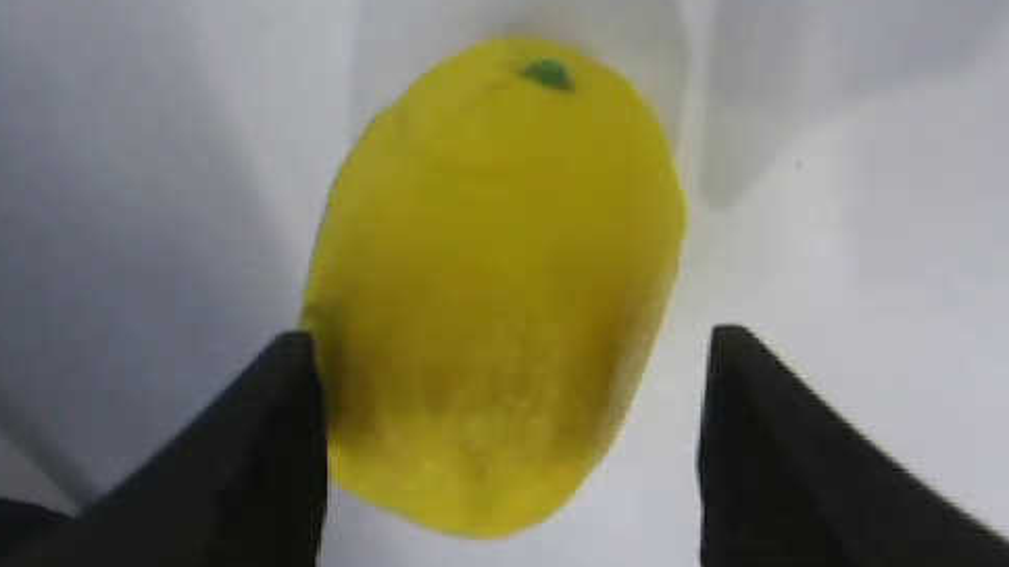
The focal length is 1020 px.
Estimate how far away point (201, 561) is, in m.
0.076
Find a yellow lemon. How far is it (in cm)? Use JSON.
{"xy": [497, 249], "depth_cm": 12.0}
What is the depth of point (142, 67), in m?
0.185
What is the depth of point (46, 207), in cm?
20.9
